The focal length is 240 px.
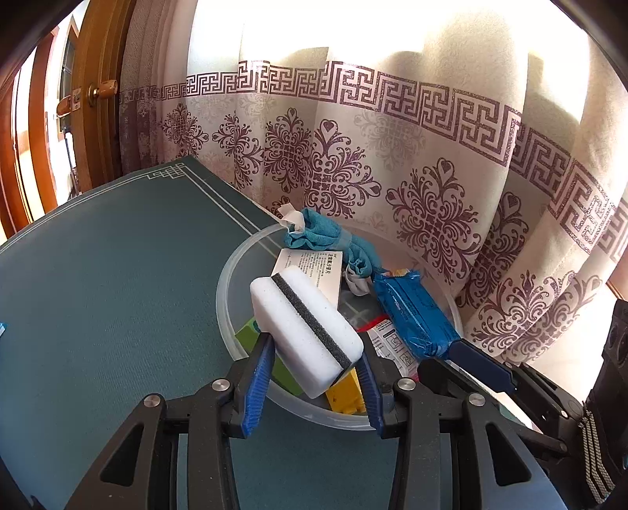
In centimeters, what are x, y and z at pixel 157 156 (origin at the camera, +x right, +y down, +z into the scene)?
(-55.9, -42.3, 64.2)

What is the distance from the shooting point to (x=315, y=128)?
0.753 feet

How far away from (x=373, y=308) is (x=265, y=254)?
0.118 meters

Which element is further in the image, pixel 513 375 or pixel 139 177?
pixel 139 177

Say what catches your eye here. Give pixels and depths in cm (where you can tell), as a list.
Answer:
- patterned curtain (392,156): 24.1 cm
- sponge (306,330): 10.1 cm
- green table (97,314)

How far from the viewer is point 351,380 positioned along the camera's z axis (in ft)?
0.457

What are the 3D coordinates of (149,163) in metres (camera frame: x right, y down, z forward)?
(-0.598, -0.405, 0.647)

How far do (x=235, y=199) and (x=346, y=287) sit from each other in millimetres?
219

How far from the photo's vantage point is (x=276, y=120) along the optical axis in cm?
32.0

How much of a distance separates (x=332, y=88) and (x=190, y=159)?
0.377m

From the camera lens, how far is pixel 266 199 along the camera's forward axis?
38.2 cm

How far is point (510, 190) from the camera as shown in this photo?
0.159 m

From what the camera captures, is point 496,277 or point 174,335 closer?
point 174,335

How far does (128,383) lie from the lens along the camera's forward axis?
132 mm

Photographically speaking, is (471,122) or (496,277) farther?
(496,277)

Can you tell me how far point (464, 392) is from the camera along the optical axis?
0.322 feet

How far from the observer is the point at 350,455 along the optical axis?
136mm

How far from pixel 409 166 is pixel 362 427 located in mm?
245
